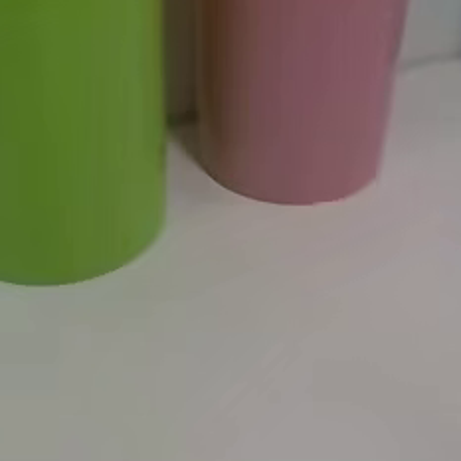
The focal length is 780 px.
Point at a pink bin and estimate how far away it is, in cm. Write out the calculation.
Position in the image: (307, 18)
Endpoints: (195, 4), (401, 39)
Size in the image = sqrt((401 - 195)**2 + (39 - 4)**2) = 209 px
Physical size ~ 14.6 cm
Distance = focal length * physical size / size in the image = 780 * 14.6 / 209 = 54.5 cm
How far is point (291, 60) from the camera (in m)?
0.52
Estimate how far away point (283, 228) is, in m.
0.56
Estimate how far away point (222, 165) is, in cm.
59.4
